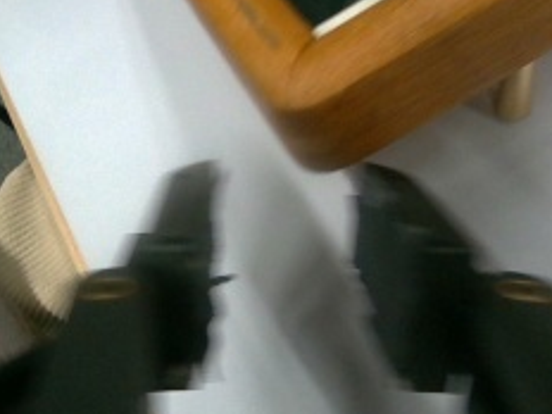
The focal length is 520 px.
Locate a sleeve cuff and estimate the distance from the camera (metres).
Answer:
(22,243), 0.213 metres

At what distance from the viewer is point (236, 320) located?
128 mm

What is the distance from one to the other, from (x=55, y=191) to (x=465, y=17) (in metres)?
0.123

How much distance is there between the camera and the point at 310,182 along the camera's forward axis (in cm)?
13.6

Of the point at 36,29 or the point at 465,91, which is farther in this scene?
the point at 36,29

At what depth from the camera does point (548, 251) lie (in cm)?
11.9

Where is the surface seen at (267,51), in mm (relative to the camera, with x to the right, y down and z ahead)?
(-1, -25, 82)

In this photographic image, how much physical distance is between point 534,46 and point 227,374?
0.306 ft

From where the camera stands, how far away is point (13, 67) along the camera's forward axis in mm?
173

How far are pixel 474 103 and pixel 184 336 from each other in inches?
3.80

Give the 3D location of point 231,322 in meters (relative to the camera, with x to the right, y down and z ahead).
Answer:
(-0.011, 0.028, 0.128)

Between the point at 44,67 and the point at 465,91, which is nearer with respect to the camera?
the point at 465,91

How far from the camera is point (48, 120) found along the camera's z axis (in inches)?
6.37

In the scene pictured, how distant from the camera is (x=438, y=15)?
0.076 meters

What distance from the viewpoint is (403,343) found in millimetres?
79

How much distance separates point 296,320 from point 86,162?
7.9 centimetres

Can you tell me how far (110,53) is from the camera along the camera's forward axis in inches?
6.52

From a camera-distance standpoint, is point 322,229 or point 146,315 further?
point 322,229
